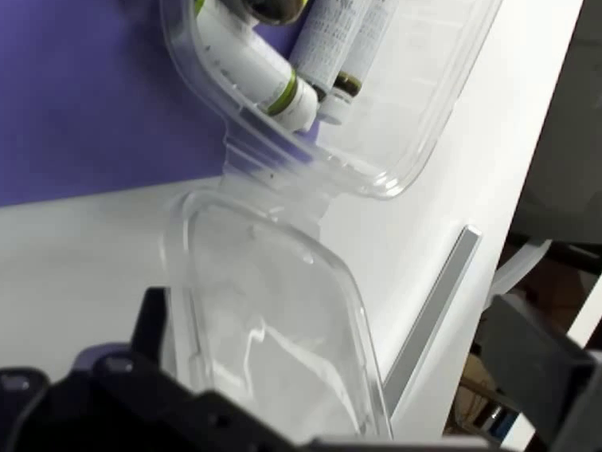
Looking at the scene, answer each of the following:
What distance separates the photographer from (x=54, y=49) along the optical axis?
19.2cm

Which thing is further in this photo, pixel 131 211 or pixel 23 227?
pixel 131 211

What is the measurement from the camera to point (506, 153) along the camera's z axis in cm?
57.1

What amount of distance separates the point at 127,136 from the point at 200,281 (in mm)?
78

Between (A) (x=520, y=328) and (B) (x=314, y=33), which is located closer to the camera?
(A) (x=520, y=328)

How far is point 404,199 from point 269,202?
0.508 ft

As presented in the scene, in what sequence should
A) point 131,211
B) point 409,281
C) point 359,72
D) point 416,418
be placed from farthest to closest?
point 416,418
point 409,281
point 359,72
point 131,211

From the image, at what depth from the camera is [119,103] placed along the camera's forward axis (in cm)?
21.8

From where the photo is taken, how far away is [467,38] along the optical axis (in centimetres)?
42.1

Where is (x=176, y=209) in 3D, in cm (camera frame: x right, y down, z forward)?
(-5.7, -0.8, 26.1)

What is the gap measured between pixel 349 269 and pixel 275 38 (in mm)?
188

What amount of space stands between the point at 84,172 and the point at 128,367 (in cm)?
12.7

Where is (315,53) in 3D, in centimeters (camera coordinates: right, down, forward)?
(0.6, -8.0, 27.6)

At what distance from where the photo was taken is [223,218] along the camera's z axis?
287 millimetres

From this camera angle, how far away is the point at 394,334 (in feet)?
1.701

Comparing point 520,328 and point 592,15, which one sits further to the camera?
point 592,15

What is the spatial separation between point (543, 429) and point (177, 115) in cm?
17.6

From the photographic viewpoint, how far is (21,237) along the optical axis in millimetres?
204

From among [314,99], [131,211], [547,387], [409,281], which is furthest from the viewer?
[409,281]

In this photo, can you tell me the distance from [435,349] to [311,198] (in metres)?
0.325

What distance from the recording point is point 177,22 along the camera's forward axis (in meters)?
0.212

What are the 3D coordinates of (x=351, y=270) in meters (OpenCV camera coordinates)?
(0.034, 0.031, 0.416)

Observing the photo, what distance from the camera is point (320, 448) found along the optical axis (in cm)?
9.7
